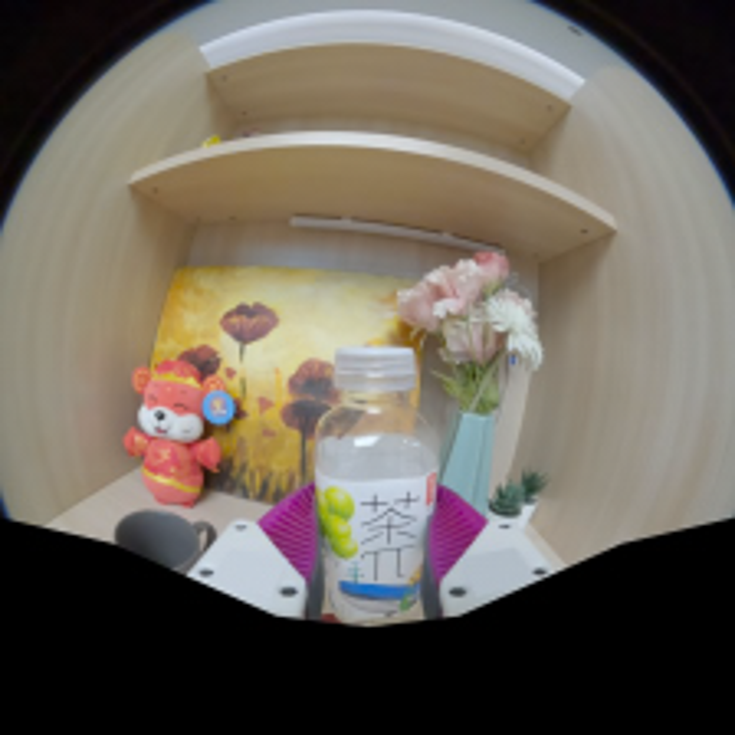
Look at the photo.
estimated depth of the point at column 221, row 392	0.390 m
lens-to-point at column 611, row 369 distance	0.283 m
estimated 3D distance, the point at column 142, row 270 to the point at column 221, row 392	0.276 m
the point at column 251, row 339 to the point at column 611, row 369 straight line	0.553 m
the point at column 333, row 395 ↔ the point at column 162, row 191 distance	0.458 m
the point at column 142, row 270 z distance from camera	0.365 m
